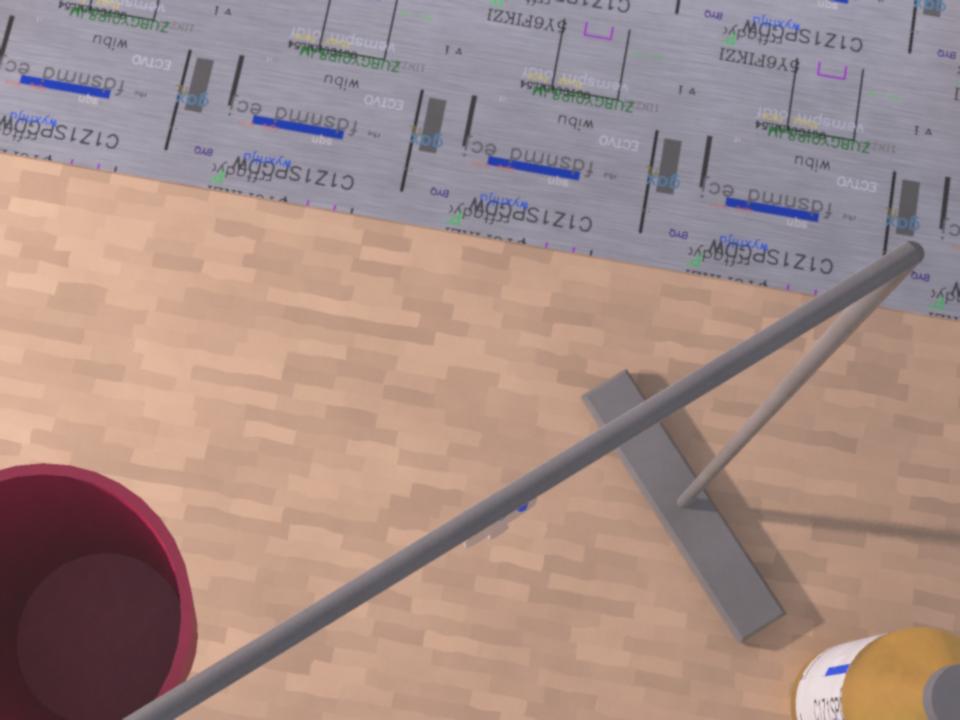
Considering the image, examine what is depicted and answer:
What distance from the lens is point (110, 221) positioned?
2.904 ft

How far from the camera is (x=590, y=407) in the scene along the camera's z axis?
0.850 metres

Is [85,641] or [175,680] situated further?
[85,641]

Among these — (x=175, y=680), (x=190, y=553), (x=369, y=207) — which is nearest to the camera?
(x=175, y=680)

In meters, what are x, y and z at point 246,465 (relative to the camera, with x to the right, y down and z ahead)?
(-0.130, 0.059, 0.852)

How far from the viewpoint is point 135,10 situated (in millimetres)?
1700

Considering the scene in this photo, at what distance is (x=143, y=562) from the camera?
0.466 m

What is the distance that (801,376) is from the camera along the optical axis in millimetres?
528

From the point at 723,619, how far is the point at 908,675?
17.2 centimetres

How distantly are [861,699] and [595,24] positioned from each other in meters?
1.143

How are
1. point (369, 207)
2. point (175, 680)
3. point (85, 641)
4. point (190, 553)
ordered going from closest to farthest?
1. point (175, 680)
2. point (85, 641)
3. point (190, 553)
4. point (369, 207)

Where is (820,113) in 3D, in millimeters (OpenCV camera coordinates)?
(374, -271, 1675)

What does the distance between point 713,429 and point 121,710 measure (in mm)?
473

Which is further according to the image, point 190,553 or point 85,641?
point 190,553

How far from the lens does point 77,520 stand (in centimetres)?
43.5

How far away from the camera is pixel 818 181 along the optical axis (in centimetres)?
165.6

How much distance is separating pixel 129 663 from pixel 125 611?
0.051ft

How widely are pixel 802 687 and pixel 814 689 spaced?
3.1 cm

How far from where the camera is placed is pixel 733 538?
0.831 meters

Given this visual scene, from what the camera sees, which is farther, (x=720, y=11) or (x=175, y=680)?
(x=720, y=11)

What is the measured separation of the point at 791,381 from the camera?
54.0 centimetres

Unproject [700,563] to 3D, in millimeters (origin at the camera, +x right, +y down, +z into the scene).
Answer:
(120, 111, 828)

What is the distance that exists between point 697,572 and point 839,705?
134mm
